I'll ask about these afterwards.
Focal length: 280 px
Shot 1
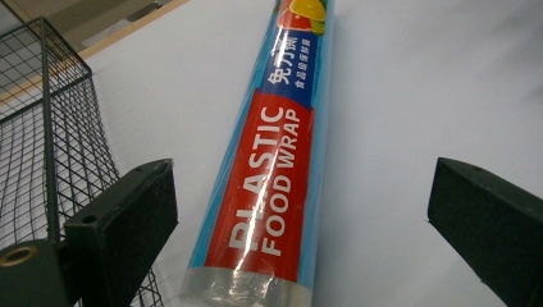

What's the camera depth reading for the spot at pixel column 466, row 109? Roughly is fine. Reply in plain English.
I'd estimate 194 mm.
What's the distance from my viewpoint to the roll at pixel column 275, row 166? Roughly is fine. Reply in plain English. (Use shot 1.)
141 mm, roughly.
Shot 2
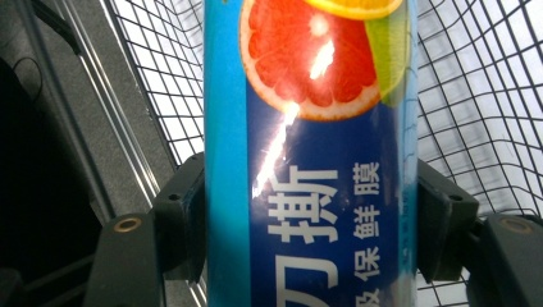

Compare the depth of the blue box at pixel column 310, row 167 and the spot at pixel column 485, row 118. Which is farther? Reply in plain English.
The spot at pixel column 485, row 118, it's more distant.
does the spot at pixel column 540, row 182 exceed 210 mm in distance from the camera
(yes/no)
no
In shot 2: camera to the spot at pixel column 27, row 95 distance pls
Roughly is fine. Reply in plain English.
About 1128 mm.
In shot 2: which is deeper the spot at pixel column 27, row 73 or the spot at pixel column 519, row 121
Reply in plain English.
The spot at pixel column 27, row 73 is farther.
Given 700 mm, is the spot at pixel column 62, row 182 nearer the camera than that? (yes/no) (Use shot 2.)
no
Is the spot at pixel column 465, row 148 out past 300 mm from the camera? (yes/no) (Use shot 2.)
no
